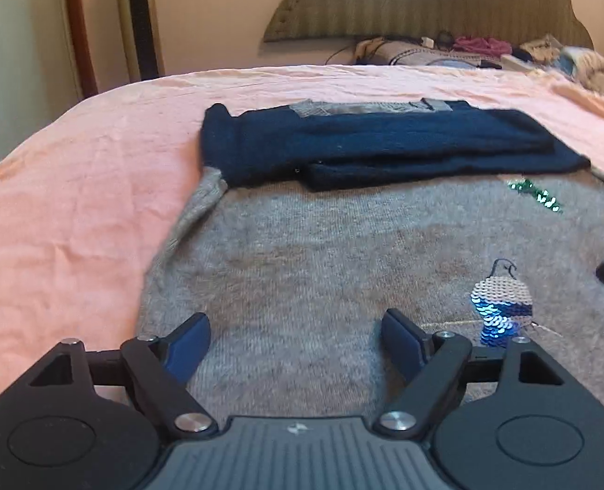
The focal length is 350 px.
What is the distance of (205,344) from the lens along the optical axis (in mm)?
133

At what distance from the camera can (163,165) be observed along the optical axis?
0.28 meters

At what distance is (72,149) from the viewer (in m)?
0.32

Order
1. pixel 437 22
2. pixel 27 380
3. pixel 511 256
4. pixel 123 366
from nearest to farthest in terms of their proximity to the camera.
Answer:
pixel 27 380
pixel 123 366
pixel 511 256
pixel 437 22

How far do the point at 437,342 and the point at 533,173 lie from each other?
0.25m

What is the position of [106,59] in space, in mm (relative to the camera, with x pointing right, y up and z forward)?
(-780, 736, 1089)

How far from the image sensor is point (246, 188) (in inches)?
9.30

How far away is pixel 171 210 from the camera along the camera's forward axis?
8.95 inches

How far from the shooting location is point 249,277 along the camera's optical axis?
0.567 ft

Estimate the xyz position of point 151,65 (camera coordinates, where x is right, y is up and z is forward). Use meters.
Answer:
(-0.504, 0.598, 0.980)

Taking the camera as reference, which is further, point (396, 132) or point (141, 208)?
point (396, 132)

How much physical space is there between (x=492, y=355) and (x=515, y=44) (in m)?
1.91

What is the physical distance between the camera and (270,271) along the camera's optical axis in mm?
175

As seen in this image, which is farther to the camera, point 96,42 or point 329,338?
point 96,42

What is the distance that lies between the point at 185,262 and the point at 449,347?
139 mm

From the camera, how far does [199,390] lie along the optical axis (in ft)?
0.40

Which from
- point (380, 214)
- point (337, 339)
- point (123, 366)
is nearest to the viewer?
point (123, 366)

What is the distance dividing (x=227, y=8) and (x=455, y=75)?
941 millimetres

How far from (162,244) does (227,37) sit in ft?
4.11

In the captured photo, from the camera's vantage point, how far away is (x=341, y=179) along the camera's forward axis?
9.25 inches

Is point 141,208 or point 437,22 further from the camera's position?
point 437,22

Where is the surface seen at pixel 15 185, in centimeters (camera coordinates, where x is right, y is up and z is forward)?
(-30.1, 6.0, 27.1)

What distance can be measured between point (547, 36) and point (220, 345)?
199.7cm
